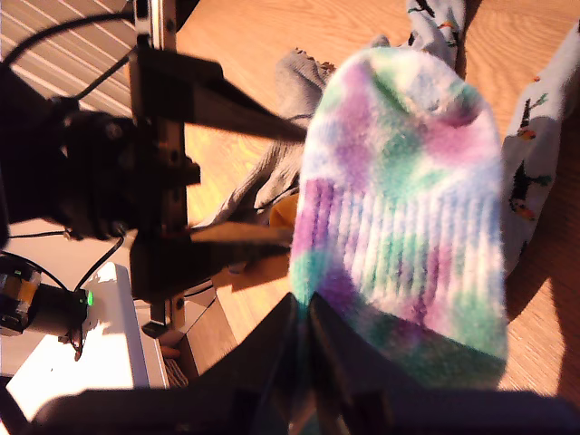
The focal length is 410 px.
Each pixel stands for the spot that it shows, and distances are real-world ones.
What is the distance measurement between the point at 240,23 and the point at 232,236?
0.480 m

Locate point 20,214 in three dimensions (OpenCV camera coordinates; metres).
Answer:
(-0.124, -0.002, 0.185)

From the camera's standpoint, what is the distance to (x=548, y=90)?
201 millimetres

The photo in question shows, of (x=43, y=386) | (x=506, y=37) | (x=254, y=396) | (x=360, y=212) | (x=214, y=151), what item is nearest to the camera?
(x=254, y=396)

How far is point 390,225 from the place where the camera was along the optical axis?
134 mm

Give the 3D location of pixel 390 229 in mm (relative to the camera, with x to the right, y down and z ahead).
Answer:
(31, 3, 134)

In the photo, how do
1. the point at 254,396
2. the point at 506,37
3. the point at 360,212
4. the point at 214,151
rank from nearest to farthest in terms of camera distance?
the point at 254,396 → the point at 360,212 → the point at 506,37 → the point at 214,151

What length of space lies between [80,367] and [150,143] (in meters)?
0.438

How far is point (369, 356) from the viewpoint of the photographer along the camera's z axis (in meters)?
0.090

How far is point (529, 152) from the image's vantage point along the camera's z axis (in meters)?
0.196

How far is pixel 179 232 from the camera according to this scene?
8.39 inches

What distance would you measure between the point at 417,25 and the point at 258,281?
24.1 centimetres

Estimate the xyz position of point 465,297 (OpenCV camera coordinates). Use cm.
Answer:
(5.5, 2.6, 13.5)

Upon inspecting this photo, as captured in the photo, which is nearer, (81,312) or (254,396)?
(254,396)

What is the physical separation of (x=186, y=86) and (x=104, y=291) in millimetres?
463

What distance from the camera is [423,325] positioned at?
13.5cm

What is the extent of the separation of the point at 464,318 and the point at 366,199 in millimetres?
50

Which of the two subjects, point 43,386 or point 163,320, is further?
point 43,386

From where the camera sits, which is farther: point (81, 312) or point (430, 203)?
point (81, 312)

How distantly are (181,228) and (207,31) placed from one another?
21.43 inches

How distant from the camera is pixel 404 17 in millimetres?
362

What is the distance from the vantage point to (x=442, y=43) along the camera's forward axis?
0.290 m

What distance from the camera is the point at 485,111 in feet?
0.445
